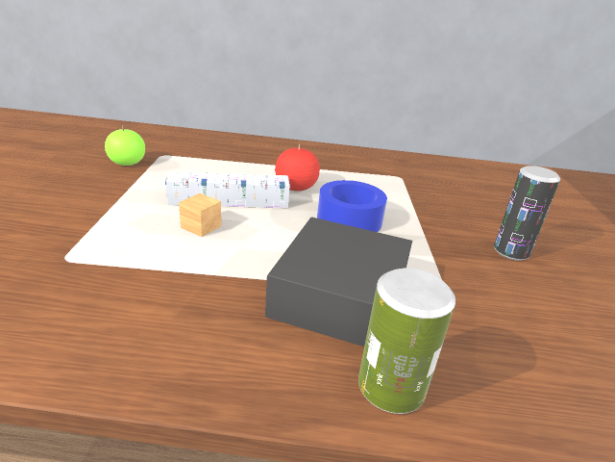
depth to the block at [200, 215]: 24.6 inches.
farther of the spot at pixel [401, 251] and the spot at pixel [214, 220]: The spot at pixel [214, 220].
camera-to-box at [332, 278] distance: 18.8 inches.
closer to camera (the spot at pixel [409, 278] vs the spot at pixel [390, 132]): The spot at pixel [409, 278].
depth of the spot at pixel [398, 350]: 14.4 inches.
measured depth of the spot at pixel [334, 103]: 43.3 inches.
